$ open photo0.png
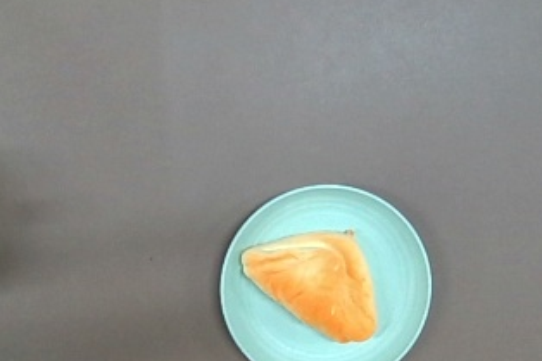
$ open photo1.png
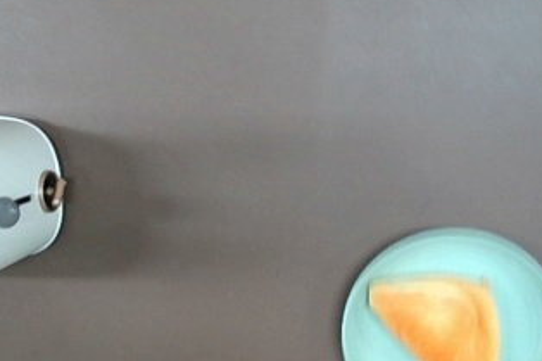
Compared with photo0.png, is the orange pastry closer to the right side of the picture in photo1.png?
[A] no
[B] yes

[B] yes

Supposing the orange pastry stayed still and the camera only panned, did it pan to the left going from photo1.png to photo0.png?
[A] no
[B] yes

[A] no

